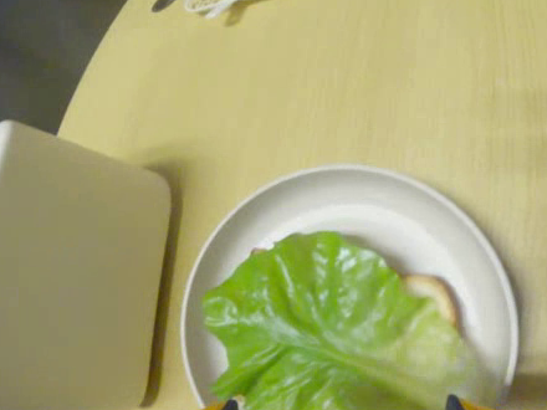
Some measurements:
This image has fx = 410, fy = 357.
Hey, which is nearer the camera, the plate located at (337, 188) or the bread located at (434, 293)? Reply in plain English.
The bread, it seems.
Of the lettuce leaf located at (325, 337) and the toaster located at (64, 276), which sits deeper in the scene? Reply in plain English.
The toaster.
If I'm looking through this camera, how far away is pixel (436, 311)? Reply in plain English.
It's 19.3 cm away.
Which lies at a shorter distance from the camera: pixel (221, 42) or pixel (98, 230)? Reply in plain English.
Pixel (98, 230) is closer.
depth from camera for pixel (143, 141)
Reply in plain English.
It's roughly 41.9 cm from the lens.
